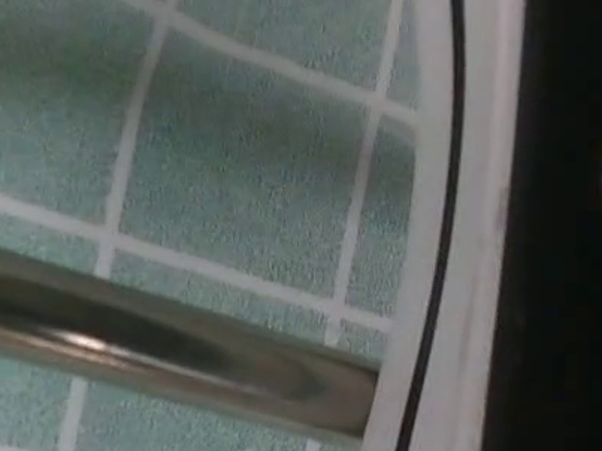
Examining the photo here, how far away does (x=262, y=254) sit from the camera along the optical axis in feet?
0.792

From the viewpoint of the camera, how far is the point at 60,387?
216 millimetres

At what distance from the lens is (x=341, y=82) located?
0.839 feet

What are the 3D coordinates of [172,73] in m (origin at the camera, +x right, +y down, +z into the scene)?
(-0.022, -0.026, 0.236)

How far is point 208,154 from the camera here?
9.36 inches

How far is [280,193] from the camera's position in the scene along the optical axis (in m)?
0.245

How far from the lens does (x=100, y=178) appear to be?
0.225 meters

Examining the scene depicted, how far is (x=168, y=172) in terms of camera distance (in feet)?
0.764

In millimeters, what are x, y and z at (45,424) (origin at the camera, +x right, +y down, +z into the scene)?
(-41, 32, 214)

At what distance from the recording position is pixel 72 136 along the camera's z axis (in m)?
0.224

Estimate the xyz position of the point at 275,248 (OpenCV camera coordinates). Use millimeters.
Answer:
(-4, 4, 243)

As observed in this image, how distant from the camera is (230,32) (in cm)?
24.4
